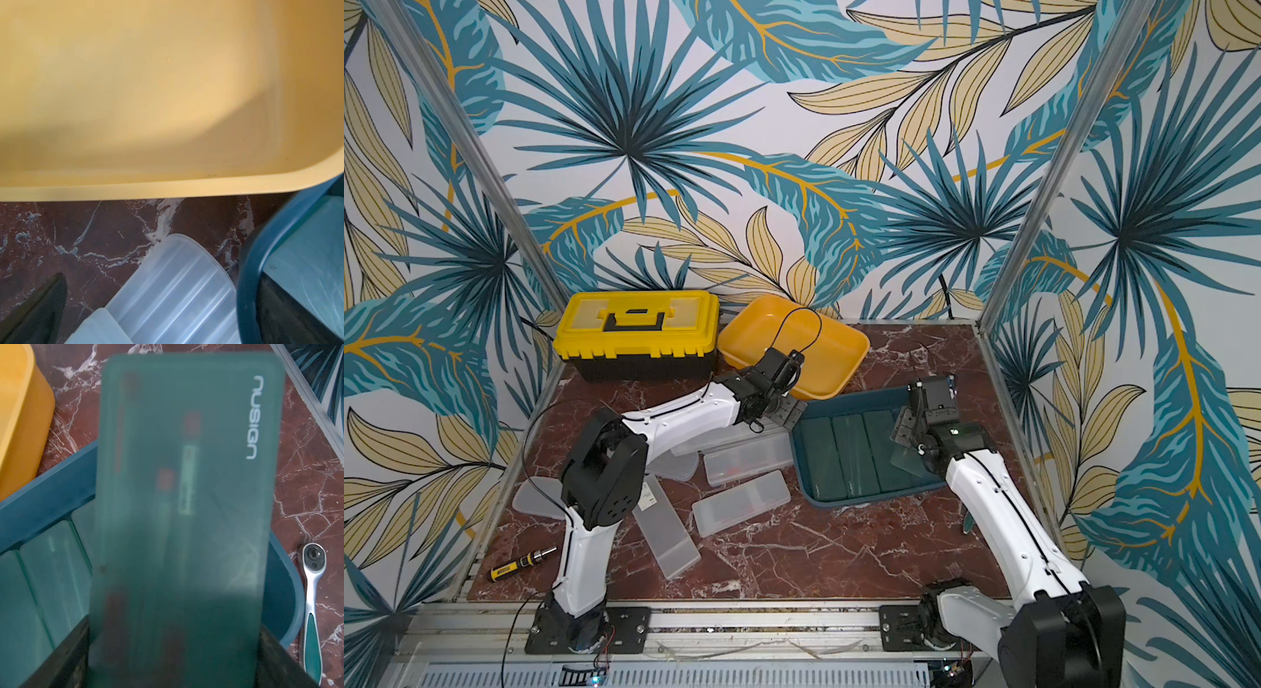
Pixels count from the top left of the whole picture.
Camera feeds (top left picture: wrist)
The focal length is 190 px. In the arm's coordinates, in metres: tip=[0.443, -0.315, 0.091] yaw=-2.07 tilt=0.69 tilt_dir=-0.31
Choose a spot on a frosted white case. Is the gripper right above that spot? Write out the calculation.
Frosted white case: at (175, 286)
Where the gripper would land: (169, 256)
Error right in the image ≈ 0.004 m
Error up in the image ≈ -0.020 m
Image right, in the arm's axes = (cos(yaw), sin(yaw)) = (cos(-2.07), sin(-2.07)) = (-0.479, -0.878)
Image up, in the arm's axes = (-sin(yaw), cos(yaw)) = (0.878, -0.479)
Move = error right * image right + error up * image up = 0.004 * (-0.479, -0.878) + (-0.020) * (0.878, -0.479) = (-0.019, 0.006) m
New position = tip + move = (0.443, -0.315) + (-0.019, 0.006) = (0.424, -0.309) m
Distance to move = sqrt((-0.019)^2 + 0.006^2) = 0.01992 m
Lined up (within 0.02 m)? 0.01992 < 0.02, so yes
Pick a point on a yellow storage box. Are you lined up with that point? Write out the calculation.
Yellow storage box: at (121, 89)
Where the gripper would land: (169, 256)
Error right in the image ≈ -0.045 m
Error up in the image ≈ 0.142 m
Image right, in the arm's axes = (cos(yaw), sin(yaw)) = (cos(-2.07), sin(-2.07)) = (-0.479, -0.878)
Image up, in the arm's axes = (-sin(yaw), cos(yaw)) = (0.878, -0.479)
Move = error right * image right + error up * image up = -0.045 * (-0.479, -0.878) + 0.142 * (0.878, -0.479) = (0.146, -0.029) m
New position = tip + move = (0.443, -0.315) + (0.146, -0.029) = (0.589, -0.344) m
Distance to move = sqrt(0.146^2 + (-0.029)^2) = 0.149 m
Lined up (within 0.02 m)? 0.149 >= 0.02, so no
